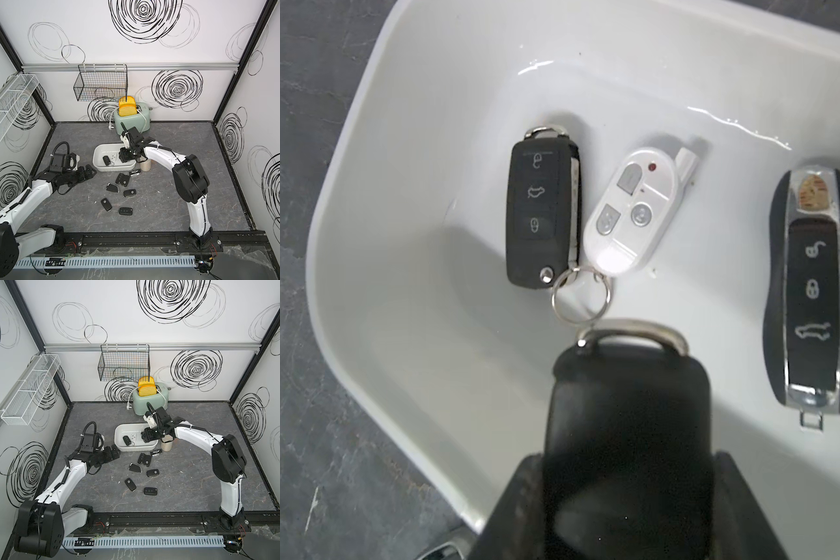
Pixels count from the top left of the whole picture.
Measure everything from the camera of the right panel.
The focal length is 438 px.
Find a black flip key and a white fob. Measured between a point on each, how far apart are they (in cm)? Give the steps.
Black flip key: at (542, 216), depth: about 19.4 cm
White fob: at (638, 213), depth: about 18.2 cm
Difference in the image plane: about 4.2 cm
Depth difference = 19.4 - 18.2 = 1.2 cm
Total distance = sqrt(difference in the image plane^2 + depth difference^2) = sqrt(4.2^2 + 1.2^2) = 4.4 cm
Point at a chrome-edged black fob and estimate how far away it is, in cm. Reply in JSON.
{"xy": [814, 294], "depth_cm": 14.6}
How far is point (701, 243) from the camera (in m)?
0.181
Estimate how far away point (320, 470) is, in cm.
26.4
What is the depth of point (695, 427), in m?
0.084
